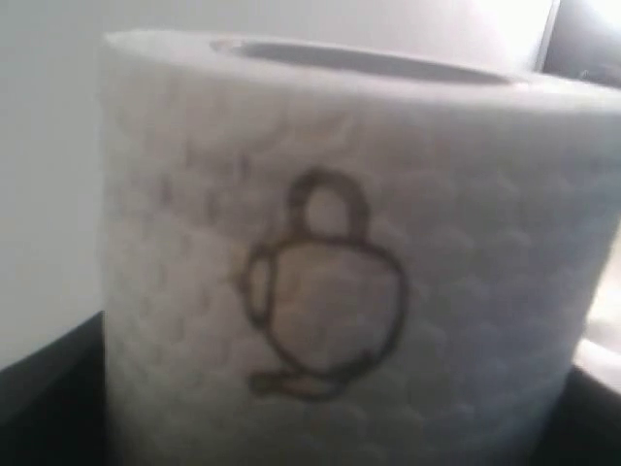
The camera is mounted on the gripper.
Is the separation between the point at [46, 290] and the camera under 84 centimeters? Yes.
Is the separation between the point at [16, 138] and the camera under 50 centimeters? Yes.
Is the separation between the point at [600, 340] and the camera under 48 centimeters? No.
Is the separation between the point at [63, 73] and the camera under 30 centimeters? No.
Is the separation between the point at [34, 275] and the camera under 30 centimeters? No.
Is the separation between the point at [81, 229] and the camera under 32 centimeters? No.
